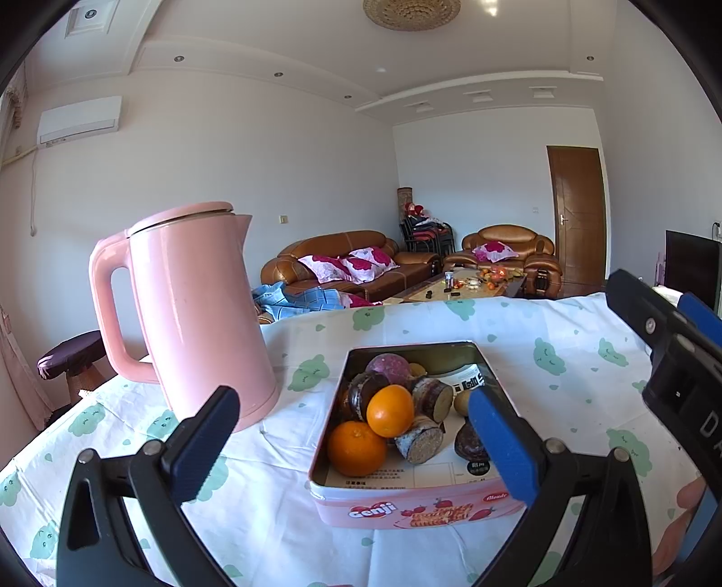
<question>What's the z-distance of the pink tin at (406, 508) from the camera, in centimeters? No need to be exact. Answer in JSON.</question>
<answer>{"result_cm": 13}</answer>
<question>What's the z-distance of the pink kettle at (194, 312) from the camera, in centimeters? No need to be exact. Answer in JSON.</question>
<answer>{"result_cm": 23}</answer>
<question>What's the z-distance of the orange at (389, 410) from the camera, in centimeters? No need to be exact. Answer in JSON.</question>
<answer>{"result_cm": 19}</answer>
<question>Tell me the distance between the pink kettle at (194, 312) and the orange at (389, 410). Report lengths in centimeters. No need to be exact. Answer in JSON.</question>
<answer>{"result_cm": 19}</answer>
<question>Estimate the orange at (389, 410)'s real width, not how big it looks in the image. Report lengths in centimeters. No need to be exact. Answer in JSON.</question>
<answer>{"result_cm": 4}</answer>
